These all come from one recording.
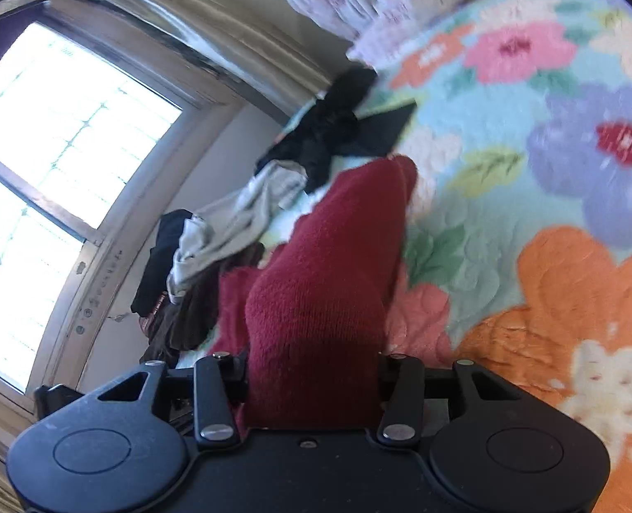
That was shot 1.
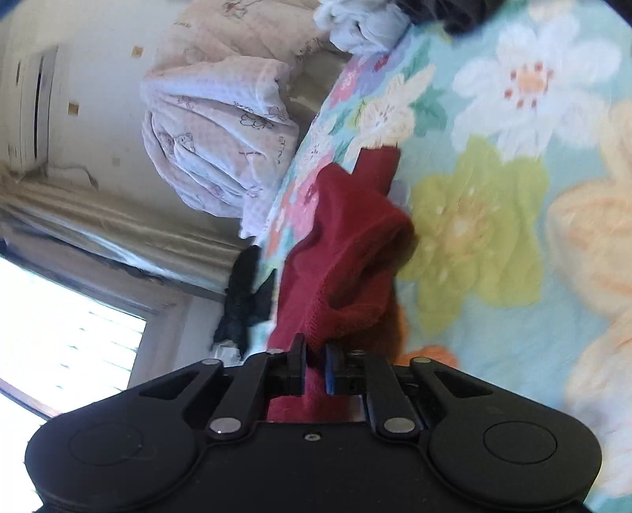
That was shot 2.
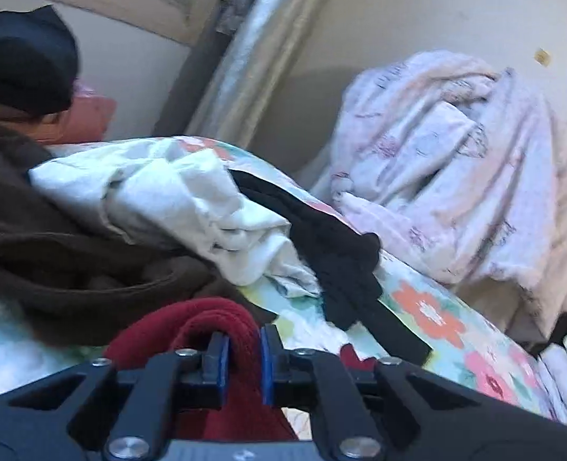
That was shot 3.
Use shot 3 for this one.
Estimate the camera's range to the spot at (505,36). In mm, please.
1198 mm
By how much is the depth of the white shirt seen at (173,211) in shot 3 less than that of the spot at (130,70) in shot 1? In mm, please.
678 mm
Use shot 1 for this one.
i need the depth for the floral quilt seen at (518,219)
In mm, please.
166 mm
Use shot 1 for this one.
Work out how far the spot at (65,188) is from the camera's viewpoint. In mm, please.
895 mm
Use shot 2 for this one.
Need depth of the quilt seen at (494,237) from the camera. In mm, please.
134 mm
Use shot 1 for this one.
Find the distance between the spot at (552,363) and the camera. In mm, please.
108 mm
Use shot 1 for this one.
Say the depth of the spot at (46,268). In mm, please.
789 mm
